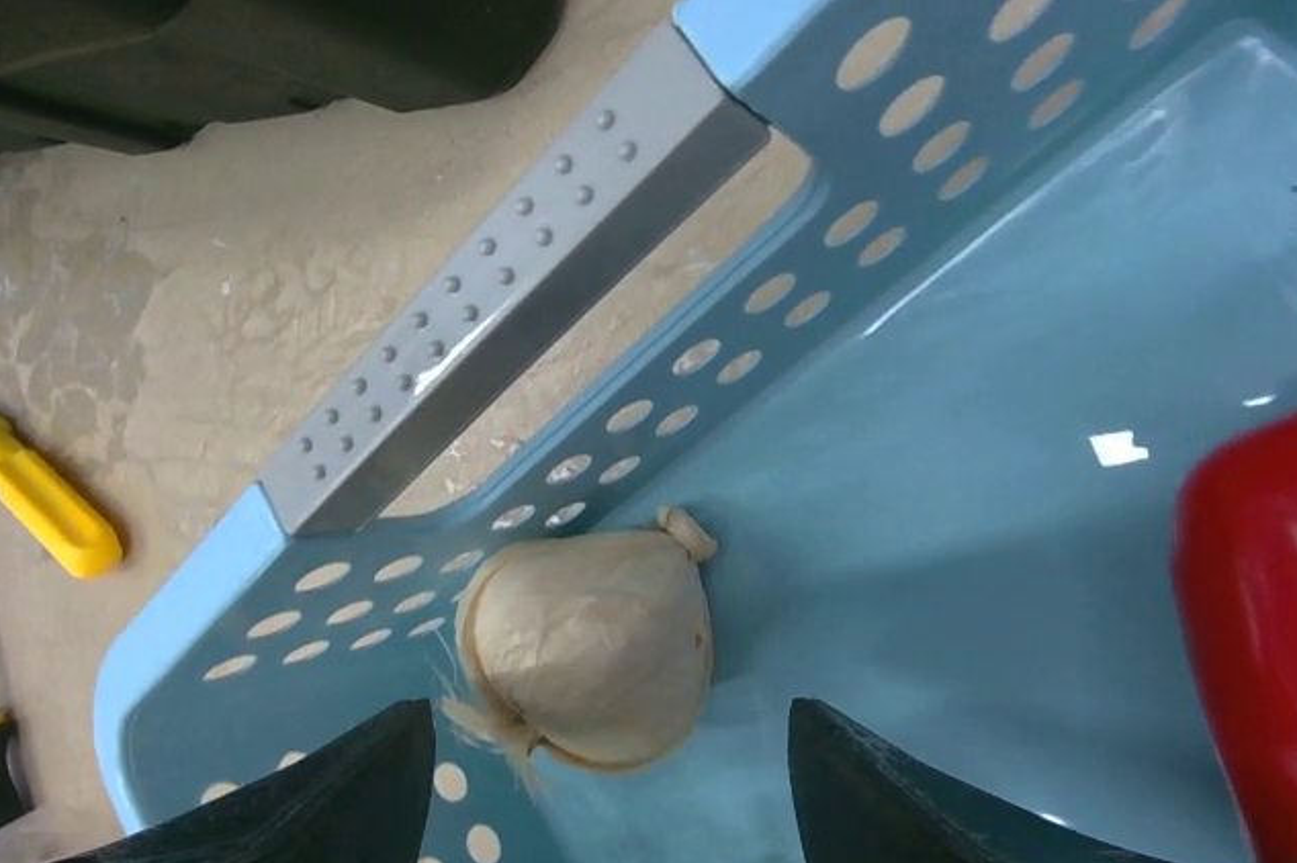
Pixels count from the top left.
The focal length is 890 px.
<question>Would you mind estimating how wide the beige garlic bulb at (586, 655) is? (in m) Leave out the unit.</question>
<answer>0.045</answer>
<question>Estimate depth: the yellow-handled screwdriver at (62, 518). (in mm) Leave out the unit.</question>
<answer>276</answer>
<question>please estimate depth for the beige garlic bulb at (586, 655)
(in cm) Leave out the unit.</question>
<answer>14.9</answer>
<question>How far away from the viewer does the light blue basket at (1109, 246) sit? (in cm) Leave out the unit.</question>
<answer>13.9</answer>
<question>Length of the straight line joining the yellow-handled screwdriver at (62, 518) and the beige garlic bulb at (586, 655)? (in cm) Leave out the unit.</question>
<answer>21.2</answer>
